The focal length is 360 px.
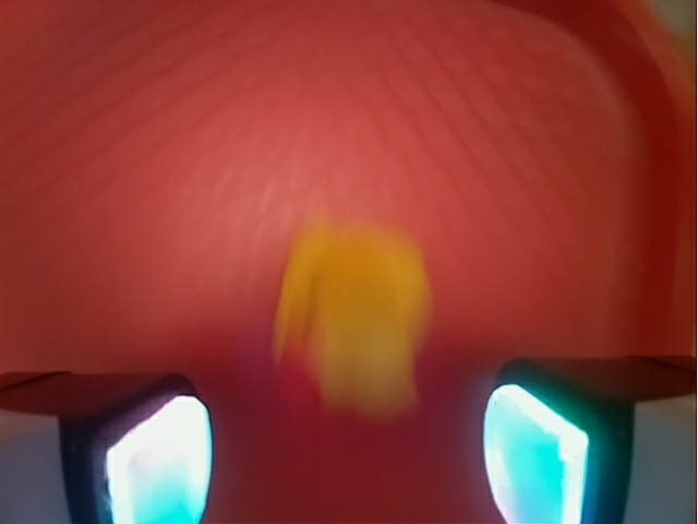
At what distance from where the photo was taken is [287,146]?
0.106 meters

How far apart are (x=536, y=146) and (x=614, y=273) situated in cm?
4.6

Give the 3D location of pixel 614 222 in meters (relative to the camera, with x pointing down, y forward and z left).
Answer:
(-0.014, 0.107, -0.088)

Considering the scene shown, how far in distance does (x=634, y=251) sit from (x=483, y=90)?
69mm

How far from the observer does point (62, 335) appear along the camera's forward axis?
10.1cm

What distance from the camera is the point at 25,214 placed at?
100 millimetres

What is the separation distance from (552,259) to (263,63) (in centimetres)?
10.5

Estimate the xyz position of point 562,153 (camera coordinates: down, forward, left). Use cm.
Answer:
(-3.5, 10.7, -7.1)

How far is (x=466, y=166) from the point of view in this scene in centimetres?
10.6

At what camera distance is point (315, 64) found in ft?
0.344

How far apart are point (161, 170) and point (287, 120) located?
1.56 inches

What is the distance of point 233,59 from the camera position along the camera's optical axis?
104mm

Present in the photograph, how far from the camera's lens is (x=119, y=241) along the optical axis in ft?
0.336

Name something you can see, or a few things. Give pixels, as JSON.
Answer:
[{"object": "yellow duck", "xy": [353, 317]}]

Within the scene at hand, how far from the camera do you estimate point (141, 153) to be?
0.104m
